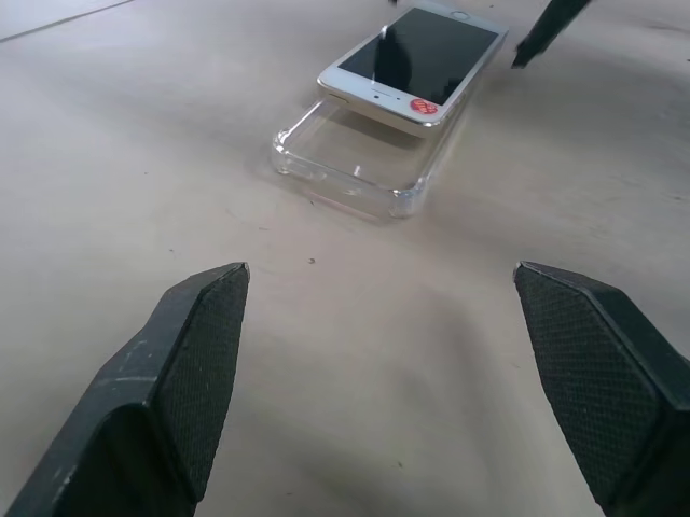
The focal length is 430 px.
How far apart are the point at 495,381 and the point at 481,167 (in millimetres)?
94

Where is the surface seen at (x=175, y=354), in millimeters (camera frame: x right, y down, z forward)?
(-25, 14, 62)

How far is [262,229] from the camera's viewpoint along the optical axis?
137 mm

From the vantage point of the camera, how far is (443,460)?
0.314 feet

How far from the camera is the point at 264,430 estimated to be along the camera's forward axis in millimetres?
94

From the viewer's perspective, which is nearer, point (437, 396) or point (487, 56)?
point (437, 396)

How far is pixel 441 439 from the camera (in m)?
0.098

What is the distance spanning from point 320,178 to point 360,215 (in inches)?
0.86

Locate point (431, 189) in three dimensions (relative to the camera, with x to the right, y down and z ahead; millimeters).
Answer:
(32, -27, 159)

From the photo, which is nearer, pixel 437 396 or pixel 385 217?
pixel 437 396

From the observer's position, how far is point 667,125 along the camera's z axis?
0.205 meters

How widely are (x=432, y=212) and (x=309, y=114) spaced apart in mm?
68

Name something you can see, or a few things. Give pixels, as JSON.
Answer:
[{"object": "clear plastic phone case", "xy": [350, 162]}]

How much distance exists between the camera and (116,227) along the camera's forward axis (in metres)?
0.129

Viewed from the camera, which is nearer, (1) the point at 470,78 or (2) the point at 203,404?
(2) the point at 203,404

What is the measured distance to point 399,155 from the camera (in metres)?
0.169

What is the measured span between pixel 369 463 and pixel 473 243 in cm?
7.8

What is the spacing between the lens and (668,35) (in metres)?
0.282
